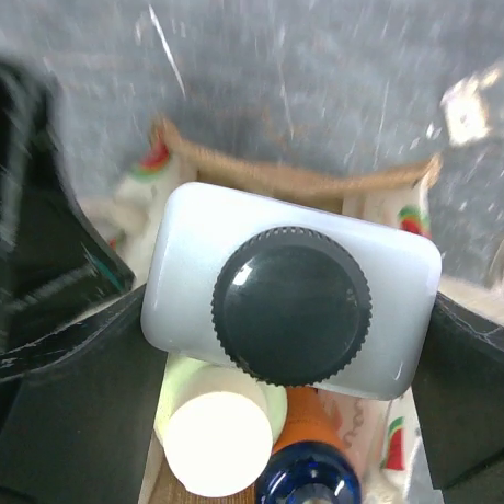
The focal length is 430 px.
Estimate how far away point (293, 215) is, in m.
0.110
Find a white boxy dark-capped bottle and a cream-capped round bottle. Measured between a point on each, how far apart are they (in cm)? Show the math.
White boxy dark-capped bottle: at (289, 290), depth ≈ 9.9 cm
Cream-capped round bottle: at (220, 444), depth ≈ 18.4 cm
Difference across the image ≈ 8.2 cm
Depth difference = 18.4 − 9.9 = 8.5 cm
Total distance = √(difference across the image² + depth difference²) = √(8.2² + 8.5²) = 11.8 cm
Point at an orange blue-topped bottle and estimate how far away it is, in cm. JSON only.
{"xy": [308, 482], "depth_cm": 20.7}
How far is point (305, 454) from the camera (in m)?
0.215
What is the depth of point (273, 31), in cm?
33.7
